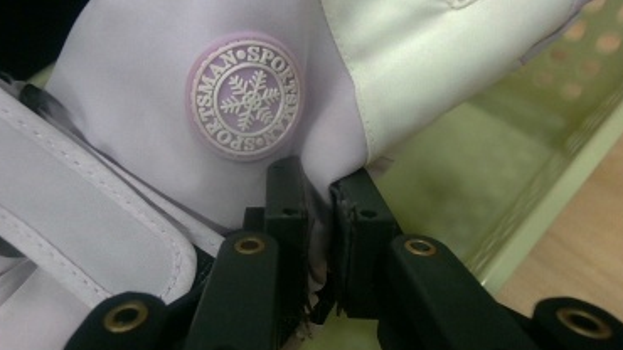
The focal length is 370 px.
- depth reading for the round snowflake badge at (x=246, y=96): 9 cm
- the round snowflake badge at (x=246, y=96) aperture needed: 3 cm
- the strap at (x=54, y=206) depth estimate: 8 cm
